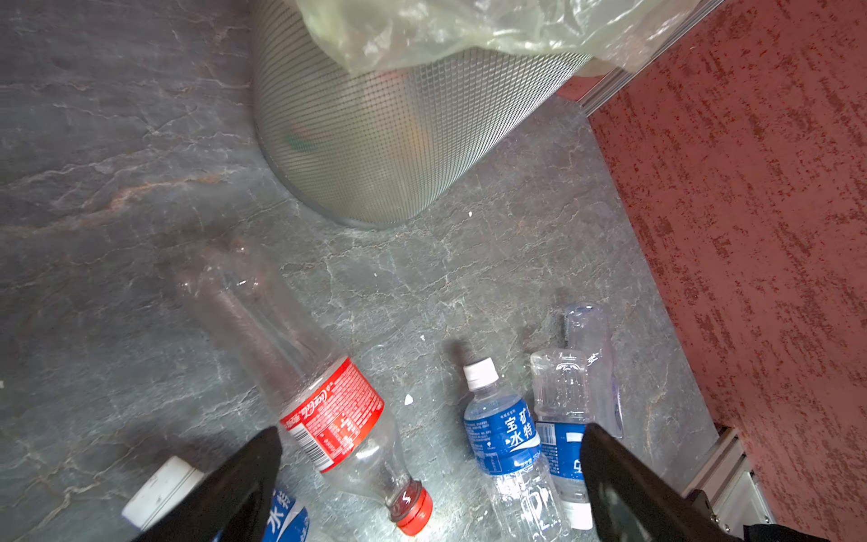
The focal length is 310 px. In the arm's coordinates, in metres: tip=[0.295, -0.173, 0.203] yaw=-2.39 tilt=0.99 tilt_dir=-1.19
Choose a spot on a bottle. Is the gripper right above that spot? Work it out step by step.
Bottle: pixel (498, 422)
Spot straight below the gripper: (327, 431)
Gap right in the image ≈ 0.149 m
Gap up in the image ≈ 0.002 m
Image right, in the arm's axes = (cos(yaw), sin(yaw)) = (cos(-2.39), sin(-2.39)) = (-0.731, -0.683)
Image up, in the arm's axes = (-sin(yaw), cos(yaw)) = (0.683, -0.731)
Move = gap right * image right + gap up * image up = 0.149 * (-0.731, -0.683) + 0.002 * (0.683, -0.731) = (-0.108, -0.103) m
Target = tip + move = (0.295, -0.173) + (-0.108, -0.103) = (0.187, -0.276) m
Length of the move = sqrt((-0.108)^2 + (-0.103)^2) = 0.149 m
Lined up (within 0.02 m)? 0.149 >= 0.02, so no
